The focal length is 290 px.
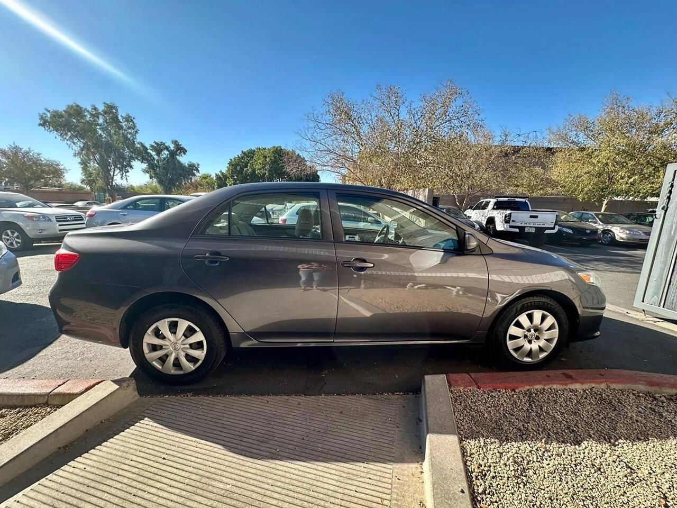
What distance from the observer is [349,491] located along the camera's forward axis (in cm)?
158

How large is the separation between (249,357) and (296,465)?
1449 mm

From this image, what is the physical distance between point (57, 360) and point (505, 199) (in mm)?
14837

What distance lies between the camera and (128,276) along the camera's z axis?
233 cm

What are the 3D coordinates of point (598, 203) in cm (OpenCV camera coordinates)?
(1682, -323, 1903)

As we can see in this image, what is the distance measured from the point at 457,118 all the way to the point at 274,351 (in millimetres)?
15963

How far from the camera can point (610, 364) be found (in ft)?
9.73

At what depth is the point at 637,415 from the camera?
80.9 inches

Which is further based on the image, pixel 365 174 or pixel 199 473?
pixel 365 174

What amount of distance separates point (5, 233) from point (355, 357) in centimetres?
1017

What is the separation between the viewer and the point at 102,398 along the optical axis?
6.63 ft

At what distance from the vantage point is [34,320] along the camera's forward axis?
3.78 m

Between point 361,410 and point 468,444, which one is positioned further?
point 361,410

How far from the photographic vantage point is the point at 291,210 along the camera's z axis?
2.80 metres

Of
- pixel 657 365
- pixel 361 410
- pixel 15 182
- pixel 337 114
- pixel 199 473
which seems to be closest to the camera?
pixel 199 473

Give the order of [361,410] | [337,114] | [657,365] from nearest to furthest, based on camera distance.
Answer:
[361,410] → [657,365] → [337,114]

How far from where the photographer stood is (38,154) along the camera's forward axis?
105ft

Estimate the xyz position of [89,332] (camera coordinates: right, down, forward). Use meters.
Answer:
(-2.06, 0.65, 2.44)

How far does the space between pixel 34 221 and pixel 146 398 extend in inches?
347

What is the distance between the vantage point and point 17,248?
790 cm

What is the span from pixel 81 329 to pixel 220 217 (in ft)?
4.84

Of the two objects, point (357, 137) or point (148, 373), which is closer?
point (148, 373)

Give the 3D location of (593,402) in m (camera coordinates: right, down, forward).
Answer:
(1.88, 1.10, 2.17)
